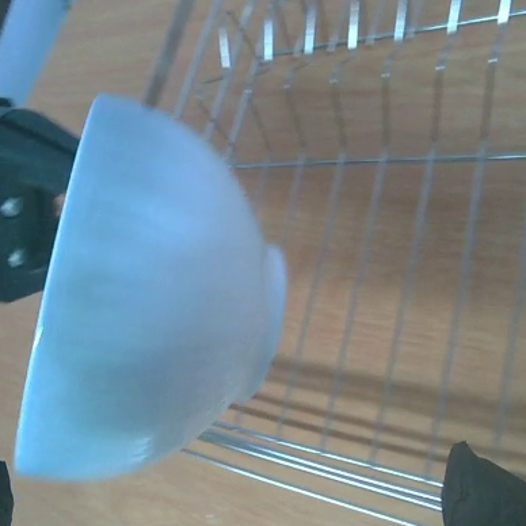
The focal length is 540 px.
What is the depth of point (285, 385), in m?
0.364
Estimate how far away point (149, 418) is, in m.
0.130
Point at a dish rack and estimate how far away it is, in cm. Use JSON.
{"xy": [442, 147], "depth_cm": 36.5}
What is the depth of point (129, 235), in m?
0.120
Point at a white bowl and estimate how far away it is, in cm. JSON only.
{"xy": [160, 321], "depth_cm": 12.4}
